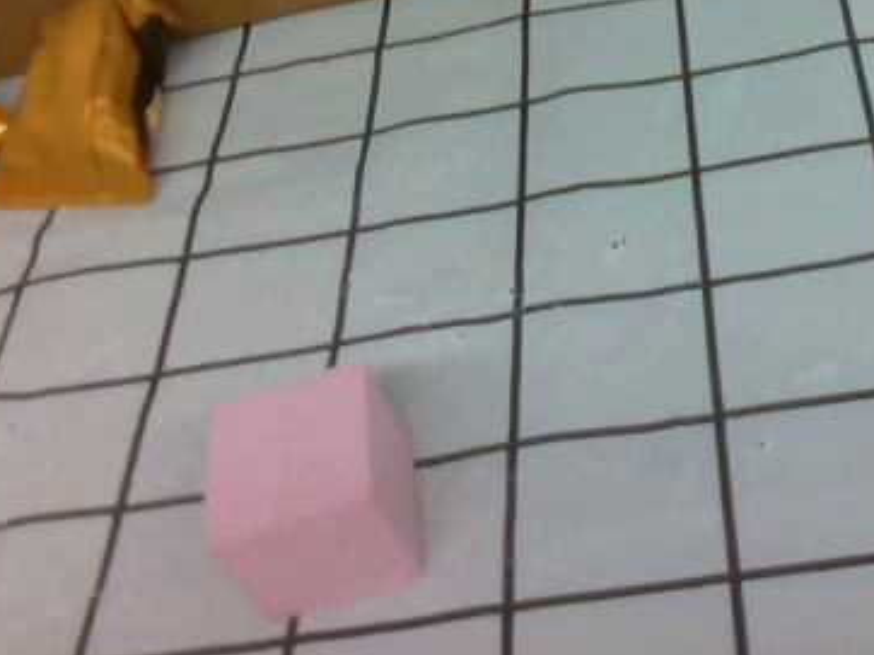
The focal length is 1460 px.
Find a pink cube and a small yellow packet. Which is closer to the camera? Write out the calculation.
Pink cube: at (312, 462), depth ≈ 32.7 cm
Small yellow packet: at (76, 148), depth ≈ 43.5 cm
Comparison: 32.7 < 43.5
Closer to the camera: pink cube
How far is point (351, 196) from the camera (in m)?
0.441
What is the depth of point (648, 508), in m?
0.347
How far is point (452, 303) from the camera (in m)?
0.403
